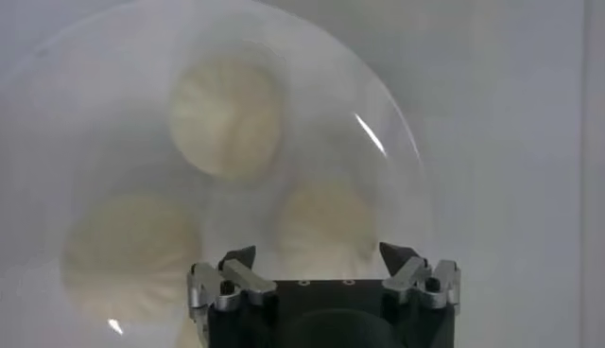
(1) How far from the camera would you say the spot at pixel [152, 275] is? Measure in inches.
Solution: 8.5 in
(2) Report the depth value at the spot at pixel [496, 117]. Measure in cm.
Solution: 30.7 cm
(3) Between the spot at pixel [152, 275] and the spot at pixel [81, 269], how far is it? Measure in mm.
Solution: 44 mm
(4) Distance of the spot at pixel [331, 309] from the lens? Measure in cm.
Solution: 14.2 cm
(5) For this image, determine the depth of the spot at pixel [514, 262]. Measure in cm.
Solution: 31.2 cm
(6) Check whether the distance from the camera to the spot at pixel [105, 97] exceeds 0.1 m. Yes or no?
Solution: Yes
